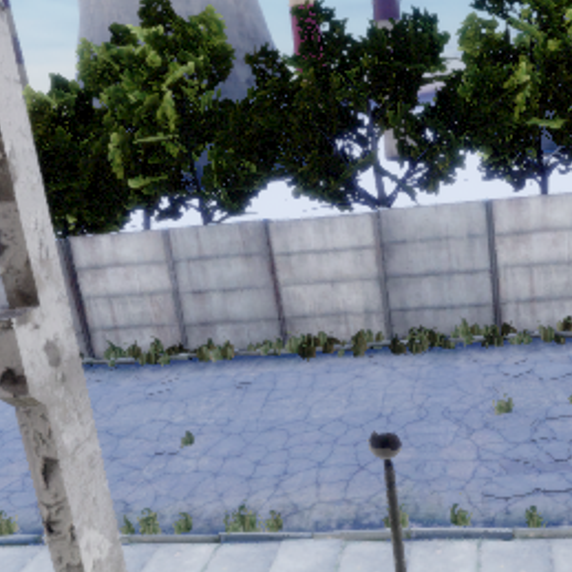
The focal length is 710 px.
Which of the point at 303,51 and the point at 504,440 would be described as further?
the point at 303,51

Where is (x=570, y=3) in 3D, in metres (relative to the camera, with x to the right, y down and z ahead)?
(7.81, -7.71, 18.20)

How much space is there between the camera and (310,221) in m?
19.2

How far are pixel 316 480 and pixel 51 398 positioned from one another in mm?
7153

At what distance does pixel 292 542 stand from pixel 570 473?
4.70 m

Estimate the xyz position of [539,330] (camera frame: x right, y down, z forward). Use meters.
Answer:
(6.81, 1.17, 17.94)

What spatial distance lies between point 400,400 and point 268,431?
2.96 m

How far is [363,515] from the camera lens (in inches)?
443

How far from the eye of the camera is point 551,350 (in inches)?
669

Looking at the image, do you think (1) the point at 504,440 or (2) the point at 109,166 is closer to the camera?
(1) the point at 504,440

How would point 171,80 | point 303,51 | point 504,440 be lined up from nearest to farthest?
point 504,440
point 303,51
point 171,80

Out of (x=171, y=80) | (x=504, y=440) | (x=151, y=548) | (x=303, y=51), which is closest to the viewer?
(x=151, y=548)

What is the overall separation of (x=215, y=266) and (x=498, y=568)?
13.0m

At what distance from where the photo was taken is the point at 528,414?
13.7 meters

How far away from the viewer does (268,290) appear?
66.5 feet

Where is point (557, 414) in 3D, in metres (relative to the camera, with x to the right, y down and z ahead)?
(5.46, 2.55, 13.42)

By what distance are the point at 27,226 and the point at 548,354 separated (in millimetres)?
13699

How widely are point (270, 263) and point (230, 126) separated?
555 centimetres

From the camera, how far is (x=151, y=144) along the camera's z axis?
74.7ft

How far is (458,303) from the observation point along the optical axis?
18.8 m

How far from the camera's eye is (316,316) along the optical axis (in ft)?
65.5

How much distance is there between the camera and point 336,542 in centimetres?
1059

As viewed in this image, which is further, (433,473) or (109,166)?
(109,166)
